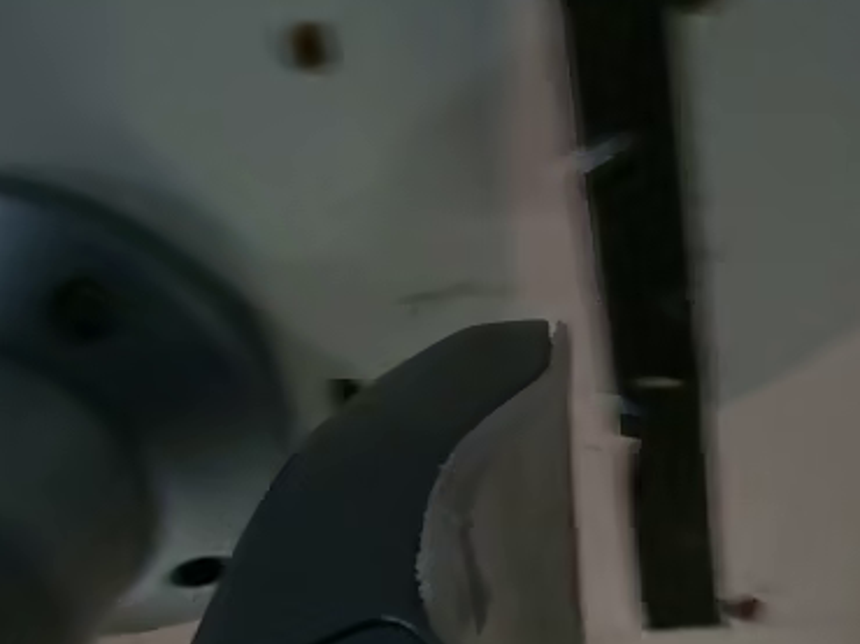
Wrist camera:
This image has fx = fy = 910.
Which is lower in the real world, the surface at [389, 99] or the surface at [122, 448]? The surface at [389, 99] is lower.
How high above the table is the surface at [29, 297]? Its height is 1.5cm.
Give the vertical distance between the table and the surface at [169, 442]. It's 1.5cm up.
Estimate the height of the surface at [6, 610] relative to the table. Its height is 6.4cm.
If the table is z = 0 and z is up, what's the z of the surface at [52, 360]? It's 1.9cm up.
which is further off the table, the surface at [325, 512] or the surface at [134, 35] The surface at [325, 512] is higher.
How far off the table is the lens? It's 16.1cm up.
